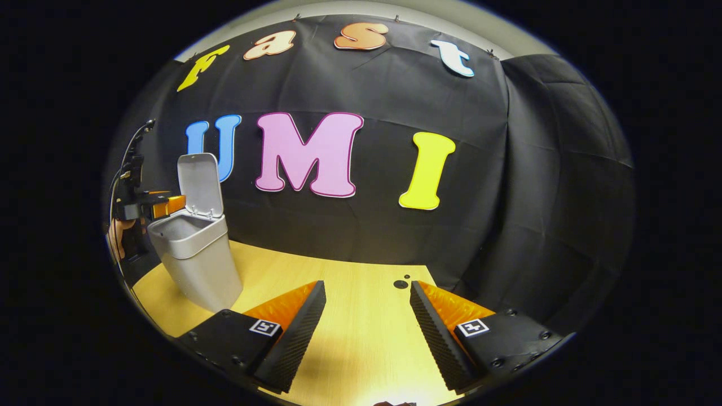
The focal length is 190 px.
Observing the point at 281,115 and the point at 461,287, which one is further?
the point at 461,287

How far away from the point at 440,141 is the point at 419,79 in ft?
0.891

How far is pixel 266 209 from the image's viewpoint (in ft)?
2.016

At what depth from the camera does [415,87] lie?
1.525 feet

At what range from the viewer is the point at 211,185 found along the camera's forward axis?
355 mm

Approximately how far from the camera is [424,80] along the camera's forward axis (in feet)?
1.491

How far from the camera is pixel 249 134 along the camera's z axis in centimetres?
48.7

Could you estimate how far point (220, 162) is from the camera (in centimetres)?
50.7

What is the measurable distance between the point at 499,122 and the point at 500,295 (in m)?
0.849

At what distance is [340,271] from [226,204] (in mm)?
570

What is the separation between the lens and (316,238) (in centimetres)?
68.5

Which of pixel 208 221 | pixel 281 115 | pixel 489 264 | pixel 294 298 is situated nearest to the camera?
pixel 294 298

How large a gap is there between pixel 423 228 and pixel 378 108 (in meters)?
0.521

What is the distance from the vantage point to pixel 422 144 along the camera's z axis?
54.4 centimetres

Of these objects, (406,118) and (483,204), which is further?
(483,204)

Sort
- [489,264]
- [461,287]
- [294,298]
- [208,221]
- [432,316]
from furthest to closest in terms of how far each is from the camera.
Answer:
1. [461,287]
2. [489,264]
3. [208,221]
4. [294,298]
5. [432,316]

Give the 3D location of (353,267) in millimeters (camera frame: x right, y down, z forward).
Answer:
(-39, 280, 710)

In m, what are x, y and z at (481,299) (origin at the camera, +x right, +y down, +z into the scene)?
(0.566, 0.494, 0.615)

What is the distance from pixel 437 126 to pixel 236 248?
101.0 cm

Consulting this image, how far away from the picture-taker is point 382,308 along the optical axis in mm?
490

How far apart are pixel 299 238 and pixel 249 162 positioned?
38.5 cm

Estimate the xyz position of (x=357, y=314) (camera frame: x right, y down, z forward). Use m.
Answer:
(-0.015, 0.366, 0.455)

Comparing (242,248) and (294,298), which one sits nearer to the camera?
(294,298)
